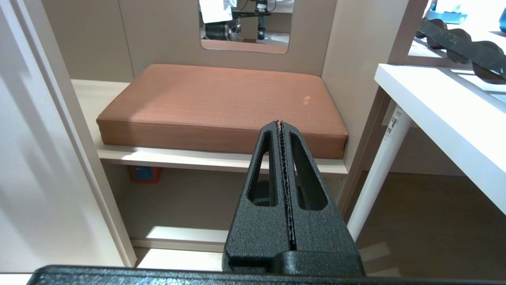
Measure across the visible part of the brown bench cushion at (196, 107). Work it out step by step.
True span ≈ 66.3 cm
Endpoints: (111, 102), (339, 117)
Span in the image = √((339 − 111)² + (117 − 102)²) = 228 px
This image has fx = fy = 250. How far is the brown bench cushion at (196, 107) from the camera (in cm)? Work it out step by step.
Depth = focal length × true span / span in the image = 250 × 66.3 / 228 = 72.7 cm
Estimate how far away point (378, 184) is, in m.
0.605
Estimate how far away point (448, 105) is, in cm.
37.3
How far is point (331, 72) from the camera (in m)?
0.890
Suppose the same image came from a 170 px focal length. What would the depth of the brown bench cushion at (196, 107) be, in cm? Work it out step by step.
Depth = focal length × true span / span in the image = 170 × 66.3 / 228 = 49.4 cm
